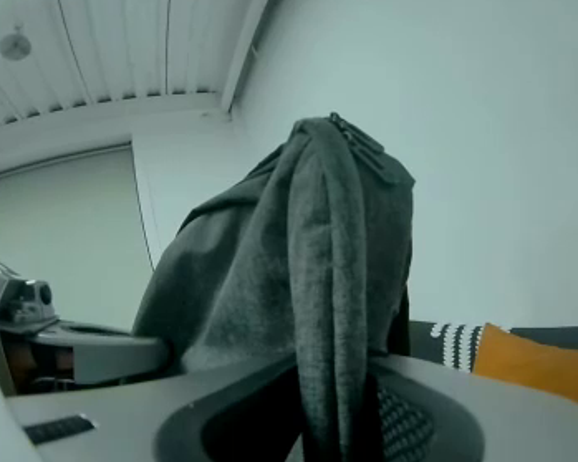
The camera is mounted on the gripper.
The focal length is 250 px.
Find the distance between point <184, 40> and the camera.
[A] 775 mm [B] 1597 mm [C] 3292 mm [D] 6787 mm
B

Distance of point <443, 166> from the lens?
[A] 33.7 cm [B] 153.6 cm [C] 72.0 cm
C

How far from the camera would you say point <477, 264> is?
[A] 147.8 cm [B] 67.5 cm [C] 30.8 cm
B

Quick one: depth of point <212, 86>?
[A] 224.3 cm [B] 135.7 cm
A

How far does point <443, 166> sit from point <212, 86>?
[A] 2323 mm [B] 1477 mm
A

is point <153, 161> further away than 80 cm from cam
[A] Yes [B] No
A

